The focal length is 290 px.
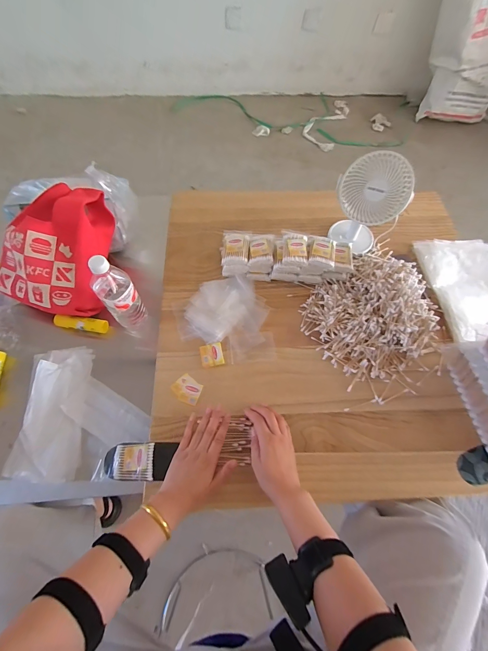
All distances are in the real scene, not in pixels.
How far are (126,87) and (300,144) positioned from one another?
1.117 meters

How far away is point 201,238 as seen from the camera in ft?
2.436

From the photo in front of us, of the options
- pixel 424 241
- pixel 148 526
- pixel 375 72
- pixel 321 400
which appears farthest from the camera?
pixel 375 72

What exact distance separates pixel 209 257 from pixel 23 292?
41.1cm

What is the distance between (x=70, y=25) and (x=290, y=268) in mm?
2015

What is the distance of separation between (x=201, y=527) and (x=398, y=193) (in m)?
1.056

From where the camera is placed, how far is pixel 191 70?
174.7cm

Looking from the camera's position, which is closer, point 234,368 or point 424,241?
point 234,368

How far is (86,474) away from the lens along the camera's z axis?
1.818ft

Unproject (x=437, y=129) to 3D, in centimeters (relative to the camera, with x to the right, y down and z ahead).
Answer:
(124.1, -125.1, 186.3)

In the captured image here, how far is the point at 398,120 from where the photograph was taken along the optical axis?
1.839m

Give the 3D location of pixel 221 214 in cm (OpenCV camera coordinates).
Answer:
(-5.7, -28.8, 75.6)

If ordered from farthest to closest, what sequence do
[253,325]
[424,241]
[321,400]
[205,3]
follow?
[205,3] → [424,241] → [253,325] → [321,400]

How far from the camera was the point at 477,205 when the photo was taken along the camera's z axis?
1679mm

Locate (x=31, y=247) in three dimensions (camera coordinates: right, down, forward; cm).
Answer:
(-42.6, -15.6, 58.3)

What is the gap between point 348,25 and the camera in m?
1.612

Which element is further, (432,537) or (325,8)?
(325,8)

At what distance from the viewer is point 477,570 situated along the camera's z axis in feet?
1.309

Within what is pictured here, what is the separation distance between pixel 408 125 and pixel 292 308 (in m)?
1.926

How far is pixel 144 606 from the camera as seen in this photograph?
824 millimetres

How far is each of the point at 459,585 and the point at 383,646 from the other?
186 mm

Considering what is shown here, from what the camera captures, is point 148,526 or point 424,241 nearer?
point 148,526

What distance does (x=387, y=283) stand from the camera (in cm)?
60.1
